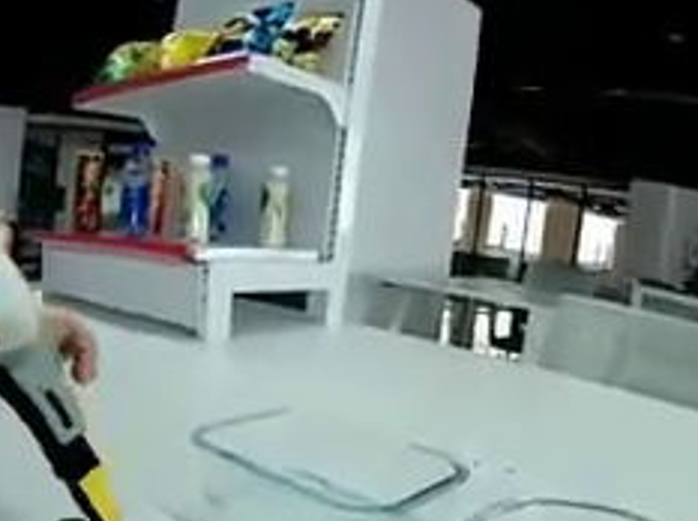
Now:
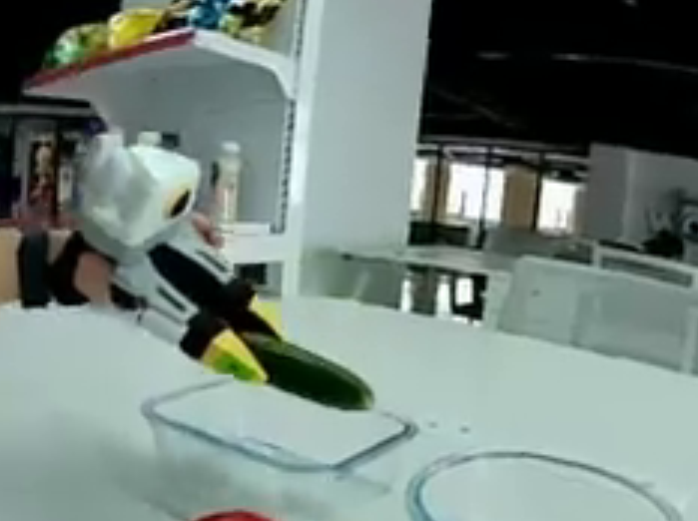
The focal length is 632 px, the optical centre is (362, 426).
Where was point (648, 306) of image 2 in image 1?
[688, 349]
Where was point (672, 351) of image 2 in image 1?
out of view
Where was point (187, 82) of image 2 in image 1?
[239, 106]
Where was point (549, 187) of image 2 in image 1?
[590, 221]
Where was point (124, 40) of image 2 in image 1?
[177, 60]
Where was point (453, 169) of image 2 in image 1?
[495, 200]
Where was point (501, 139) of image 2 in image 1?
[544, 171]
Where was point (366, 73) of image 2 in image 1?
[414, 102]
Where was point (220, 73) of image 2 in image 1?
[272, 98]
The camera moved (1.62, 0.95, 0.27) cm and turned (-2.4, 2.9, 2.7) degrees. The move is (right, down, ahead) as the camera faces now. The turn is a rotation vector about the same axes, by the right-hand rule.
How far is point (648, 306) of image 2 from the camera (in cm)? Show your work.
In image 1: (688, 349)
Lens distortion: too large to triangulate
Estimated depth: about 114.5 cm
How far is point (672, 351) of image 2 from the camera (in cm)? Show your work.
In image 1: out of view, so can't triangulate
Estimated depth: about 112.8 cm
